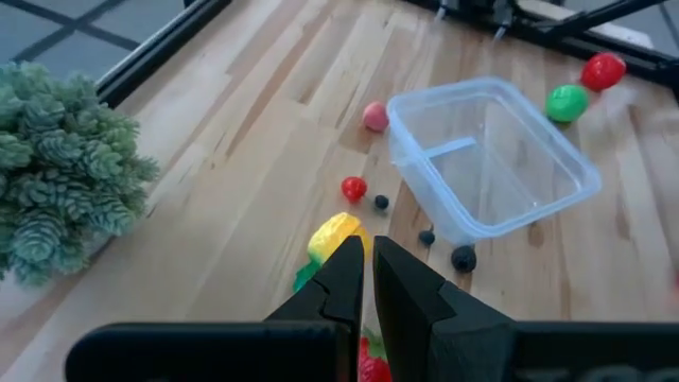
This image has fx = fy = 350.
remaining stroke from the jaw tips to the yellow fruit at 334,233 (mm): 156
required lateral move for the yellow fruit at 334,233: left
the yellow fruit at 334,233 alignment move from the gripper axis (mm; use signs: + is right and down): -17, 71
